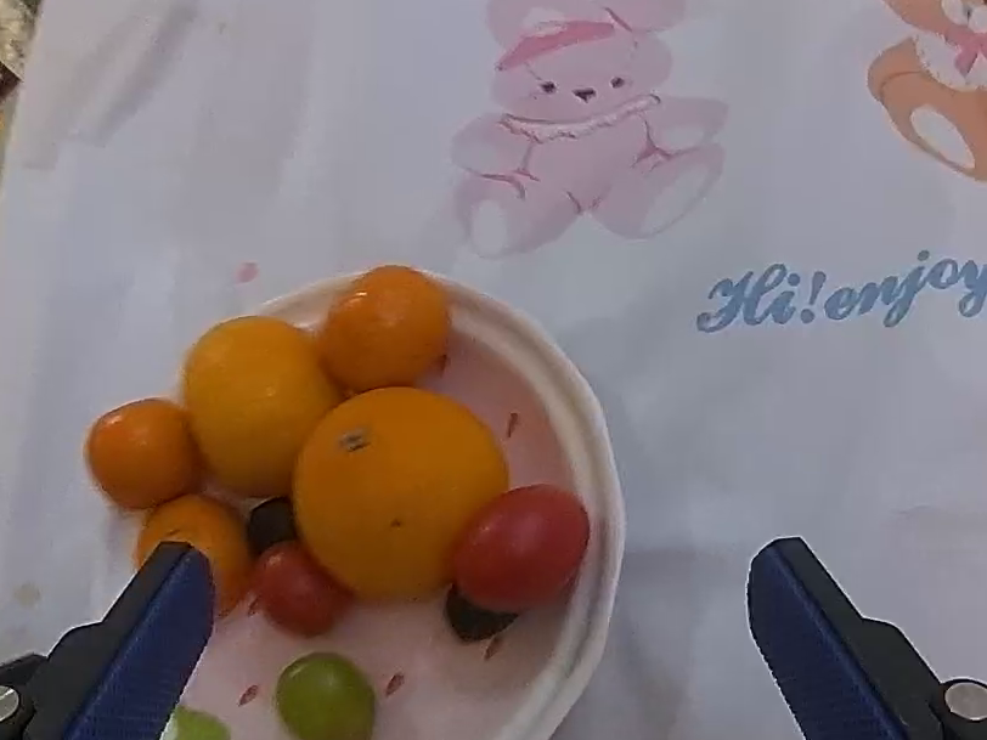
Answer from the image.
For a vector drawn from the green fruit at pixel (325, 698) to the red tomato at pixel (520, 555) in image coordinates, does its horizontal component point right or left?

Right

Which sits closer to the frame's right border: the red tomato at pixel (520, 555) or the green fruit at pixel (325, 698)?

The red tomato

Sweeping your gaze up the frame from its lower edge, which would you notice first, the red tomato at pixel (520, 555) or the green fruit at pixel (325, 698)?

The green fruit

